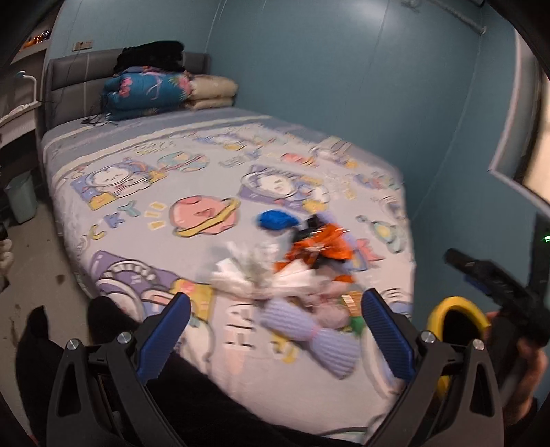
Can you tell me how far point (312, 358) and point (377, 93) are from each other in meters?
1.833

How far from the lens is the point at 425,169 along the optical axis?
54.02 inches

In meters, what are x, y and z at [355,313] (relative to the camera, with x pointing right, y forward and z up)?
(0.122, 0.292, -0.121)

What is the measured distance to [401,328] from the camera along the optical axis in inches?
2.92

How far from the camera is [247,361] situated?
230 mm

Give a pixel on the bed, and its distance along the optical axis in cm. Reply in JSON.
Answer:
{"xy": [144, 220], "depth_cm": 37.6}

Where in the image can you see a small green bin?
(21,199)

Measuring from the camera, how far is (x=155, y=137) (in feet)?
2.589

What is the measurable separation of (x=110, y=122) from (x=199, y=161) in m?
0.999

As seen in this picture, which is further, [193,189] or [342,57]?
[342,57]

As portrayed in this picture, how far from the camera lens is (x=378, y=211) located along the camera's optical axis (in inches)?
26.21

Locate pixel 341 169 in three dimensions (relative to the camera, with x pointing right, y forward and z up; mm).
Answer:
(307, 911, 300)

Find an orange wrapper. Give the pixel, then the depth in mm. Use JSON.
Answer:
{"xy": [321, 246], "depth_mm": 354}

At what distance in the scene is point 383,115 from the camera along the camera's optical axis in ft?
4.432

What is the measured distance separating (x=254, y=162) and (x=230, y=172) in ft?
0.448

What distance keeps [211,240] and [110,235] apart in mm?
210

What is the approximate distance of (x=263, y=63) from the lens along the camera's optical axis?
5.102 feet

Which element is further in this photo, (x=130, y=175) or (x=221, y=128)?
(x=221, y=128)

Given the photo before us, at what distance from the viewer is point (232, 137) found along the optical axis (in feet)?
3.117

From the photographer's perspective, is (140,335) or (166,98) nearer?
(140,335)

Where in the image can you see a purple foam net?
(309,332)
